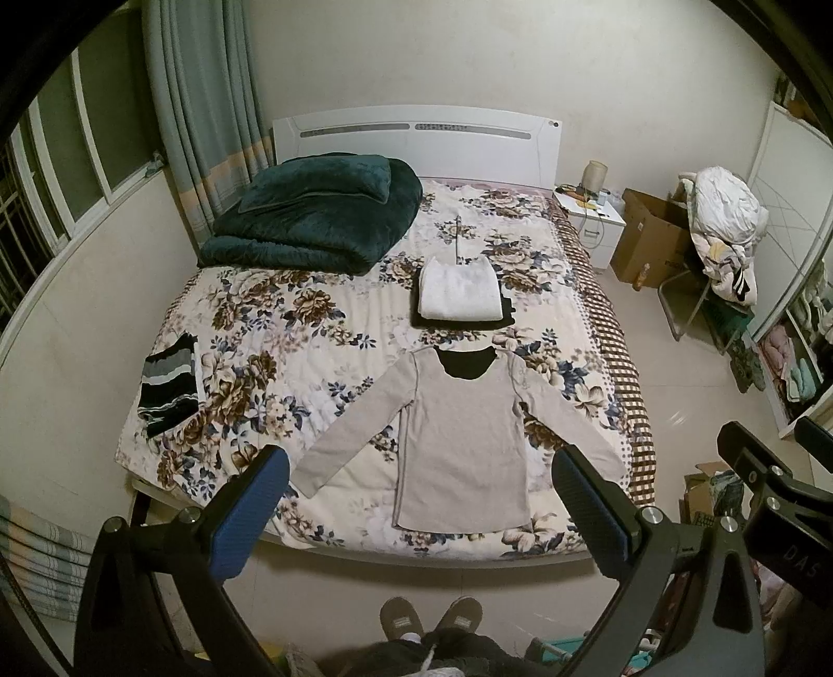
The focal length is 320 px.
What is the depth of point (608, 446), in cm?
67.6
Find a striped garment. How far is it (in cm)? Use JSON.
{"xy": [169, 386], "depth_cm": 72.5}
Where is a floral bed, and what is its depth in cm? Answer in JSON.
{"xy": [271, 334], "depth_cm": 89.5}
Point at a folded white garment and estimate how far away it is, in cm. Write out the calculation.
Pixel: (458, 290)
Edges: (419, 291), (499, 287)
Size in pixels = sqrt((499 - 419)^2 + (291 - 287)^2) = 80 px
True size: about 23.5 cm
Distance = focal length * true size / size in pixels = 320 * 23.5 / 80 = 94.0 cm
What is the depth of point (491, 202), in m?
1.44
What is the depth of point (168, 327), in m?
0.89
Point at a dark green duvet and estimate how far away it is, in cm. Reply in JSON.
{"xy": [318, 214], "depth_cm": 105.0}
